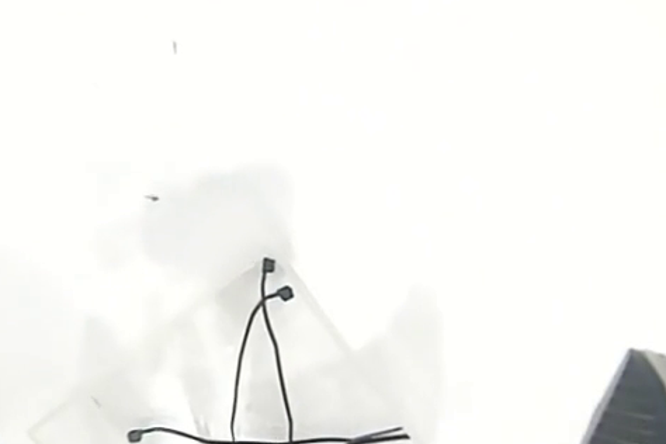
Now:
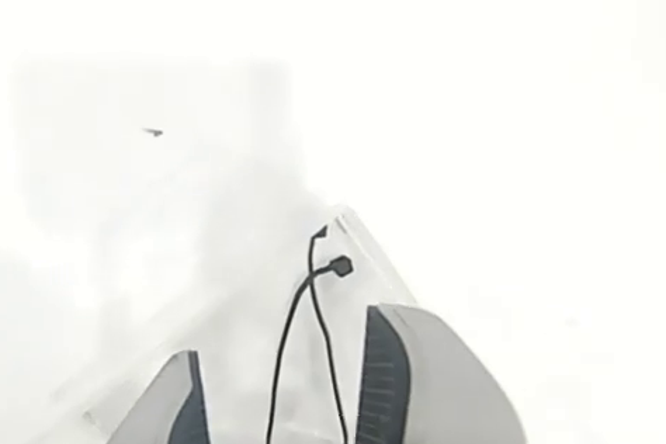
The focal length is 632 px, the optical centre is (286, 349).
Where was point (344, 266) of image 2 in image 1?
[287, 293]
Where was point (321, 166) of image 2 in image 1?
[269, 220]
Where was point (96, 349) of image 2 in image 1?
[103, 353]
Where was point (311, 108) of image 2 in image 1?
[261, 180]
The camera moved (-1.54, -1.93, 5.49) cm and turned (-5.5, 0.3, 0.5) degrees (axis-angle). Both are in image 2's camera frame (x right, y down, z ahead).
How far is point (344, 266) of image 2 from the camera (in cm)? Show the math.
Match in image 1: (287, 293)
Lens distortion: small
With the camera's turn undone = (287, 293) rotated by (5.5, -0.3, -0.5) degrees = (283, 231)
Disparity in x = 283 - 344 = -61 px
Pixels from centre = 283 - 286 = -3 px
Depth = (focal length × move right - pixels from centre × move ahead) / disparity = (632 × (-1.54) - (-3) × 5.49) / (-61) = (-973.28 - (-16.47)) / (-61) = -956.81 / (-61) = 15.7 cm
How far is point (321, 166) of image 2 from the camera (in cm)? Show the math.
Match in image 1: (269, 220)
Lens distortion: small
With the camera's turn undone = (269, 220) rotated by (5.5, -0.3, -0.5) degrees = (264, 155)
Disparity in x = 264 - 321 = -57 px
Pixels from centre = 264 - 286 = -22 px
Depth = (focal length × move right - pixels from centre × move ahead) / disparity = (632 × (-1.54) - (-22) × 5.49) / (-57) = (-973.28 - (-120.78)) / (-57) = -852.5 / (-57) = 15.0 cm
